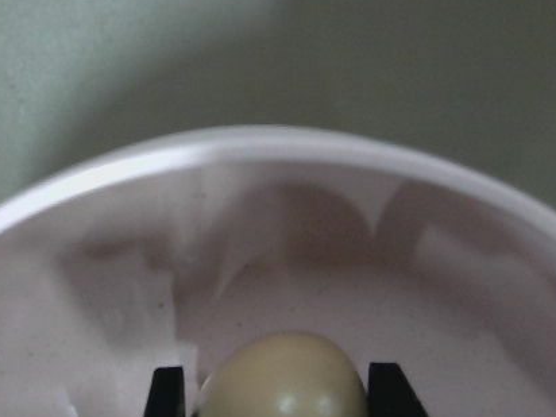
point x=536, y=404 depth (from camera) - 191 mm
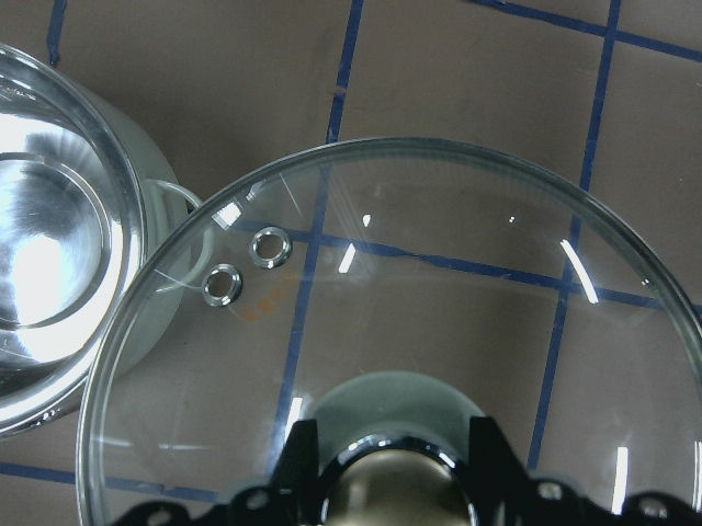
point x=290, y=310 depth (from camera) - 419 mm
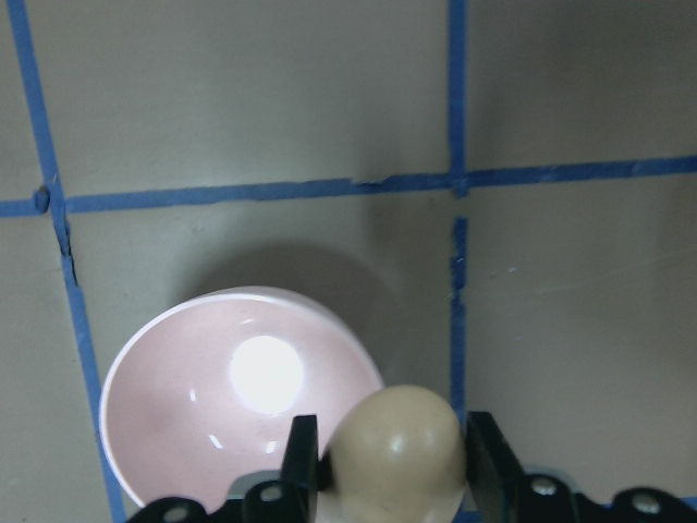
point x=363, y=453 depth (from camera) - 144 mm
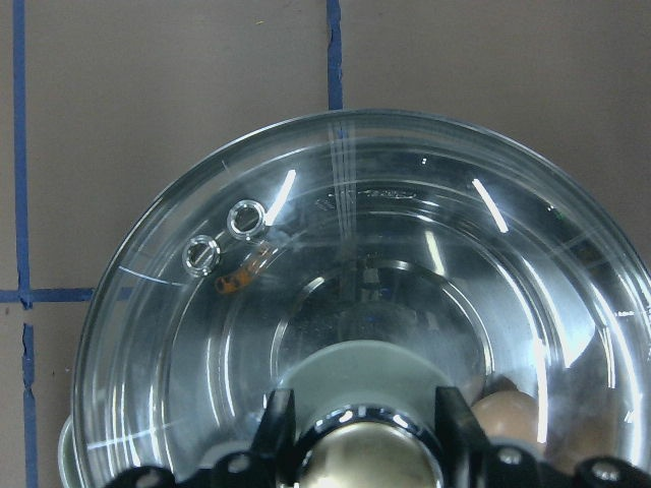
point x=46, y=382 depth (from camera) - 358 mm
